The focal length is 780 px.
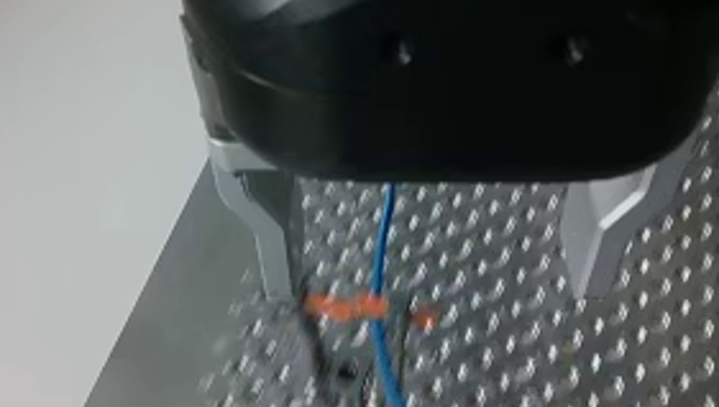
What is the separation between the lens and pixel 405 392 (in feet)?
1.154

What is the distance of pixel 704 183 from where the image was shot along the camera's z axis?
1.399 ft

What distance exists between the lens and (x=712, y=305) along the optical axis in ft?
1.237

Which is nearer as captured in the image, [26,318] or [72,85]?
[26,318]

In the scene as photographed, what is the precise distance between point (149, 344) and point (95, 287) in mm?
57

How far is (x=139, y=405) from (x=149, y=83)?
0.775 feet

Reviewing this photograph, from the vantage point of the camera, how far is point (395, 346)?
1.204ft

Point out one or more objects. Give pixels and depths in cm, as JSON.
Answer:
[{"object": "orange clip", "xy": [344, 311], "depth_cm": 37.7}]

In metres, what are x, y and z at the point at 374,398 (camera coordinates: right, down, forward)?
(0.007, 0.088, 0.350)

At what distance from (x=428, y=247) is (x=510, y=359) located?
75 mm

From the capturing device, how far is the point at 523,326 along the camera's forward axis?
0.372 metres

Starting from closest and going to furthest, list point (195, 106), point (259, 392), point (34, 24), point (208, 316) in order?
point (259, 392)
point (208, 316)
point (195, 106)
point (34, 24)

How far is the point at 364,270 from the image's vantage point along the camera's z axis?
39.5 cm

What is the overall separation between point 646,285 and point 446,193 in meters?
0.114

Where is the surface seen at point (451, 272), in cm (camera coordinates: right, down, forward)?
(4.7, 3.5, 39.3)

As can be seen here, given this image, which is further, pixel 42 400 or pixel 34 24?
pixel 34 24

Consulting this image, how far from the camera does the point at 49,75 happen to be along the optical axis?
0.521 m

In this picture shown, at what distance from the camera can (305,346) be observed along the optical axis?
368mm
